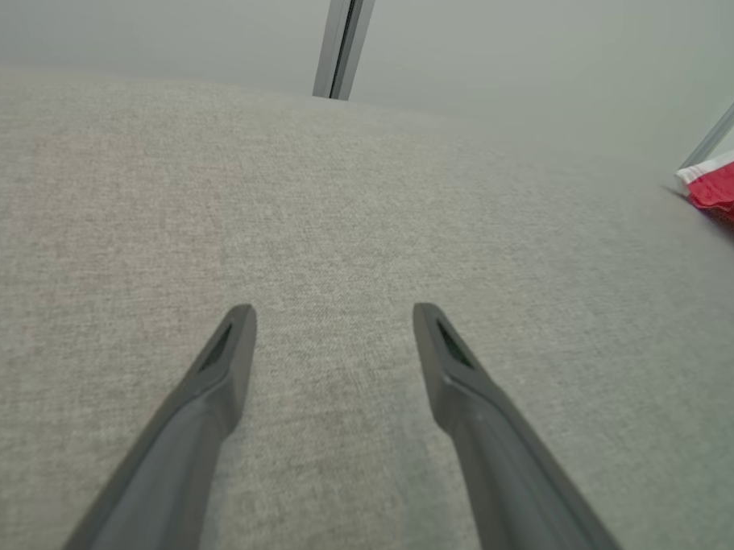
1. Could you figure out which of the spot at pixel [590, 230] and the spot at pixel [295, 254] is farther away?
The spot at pixel [590, 230].
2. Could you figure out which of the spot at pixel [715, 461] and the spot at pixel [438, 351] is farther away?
The spot at pixel [715, 461].
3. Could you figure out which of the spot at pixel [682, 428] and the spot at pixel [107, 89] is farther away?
The spot at pixel [107, 89].
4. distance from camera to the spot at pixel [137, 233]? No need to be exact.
About 14 cm.
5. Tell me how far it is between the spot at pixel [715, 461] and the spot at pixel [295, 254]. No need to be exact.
About 17 cm.
